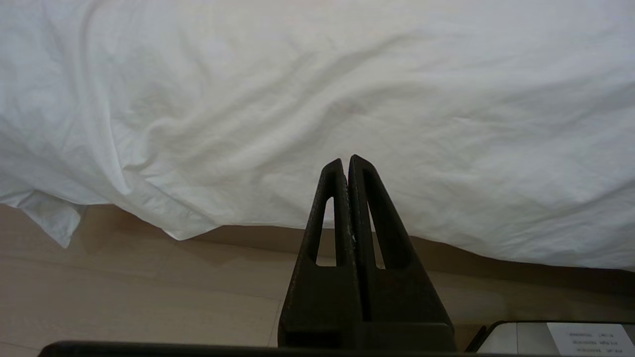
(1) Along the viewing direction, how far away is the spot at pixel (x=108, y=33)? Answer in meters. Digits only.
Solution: 0.45
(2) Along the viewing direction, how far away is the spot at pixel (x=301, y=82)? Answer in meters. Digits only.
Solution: 0.39
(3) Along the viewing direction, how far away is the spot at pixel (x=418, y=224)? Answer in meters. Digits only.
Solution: 0.42
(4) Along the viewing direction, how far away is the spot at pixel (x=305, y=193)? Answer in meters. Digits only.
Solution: 0.44
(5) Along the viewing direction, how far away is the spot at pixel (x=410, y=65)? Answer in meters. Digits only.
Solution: 0.36
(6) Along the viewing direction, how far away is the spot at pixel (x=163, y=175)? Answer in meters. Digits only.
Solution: 0.48
